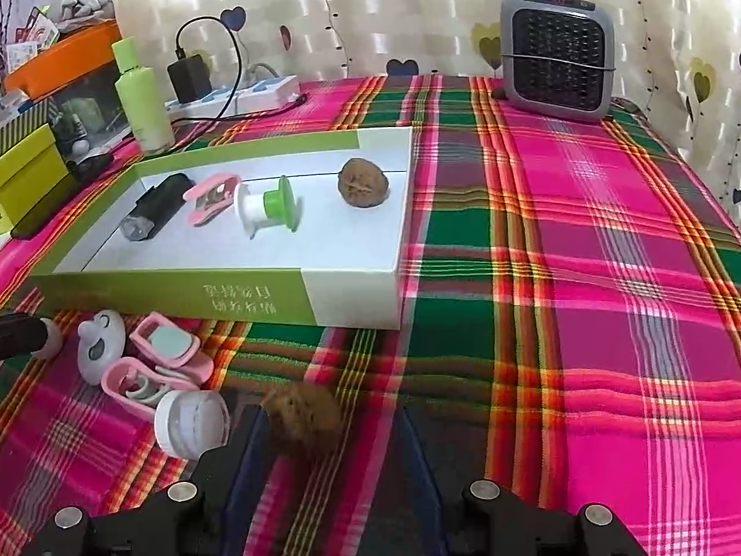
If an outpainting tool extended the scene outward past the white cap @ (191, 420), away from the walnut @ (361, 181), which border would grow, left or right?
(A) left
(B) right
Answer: A
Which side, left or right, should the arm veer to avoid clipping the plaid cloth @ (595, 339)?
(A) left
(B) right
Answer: A
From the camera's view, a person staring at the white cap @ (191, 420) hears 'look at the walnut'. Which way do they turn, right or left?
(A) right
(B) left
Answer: A
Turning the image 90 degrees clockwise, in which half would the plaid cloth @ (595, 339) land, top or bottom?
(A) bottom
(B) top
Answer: A
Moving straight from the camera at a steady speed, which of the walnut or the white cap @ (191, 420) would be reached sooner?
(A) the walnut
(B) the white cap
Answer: B
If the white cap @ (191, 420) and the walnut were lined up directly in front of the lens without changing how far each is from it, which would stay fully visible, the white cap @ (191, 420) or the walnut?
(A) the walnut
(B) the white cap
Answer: B
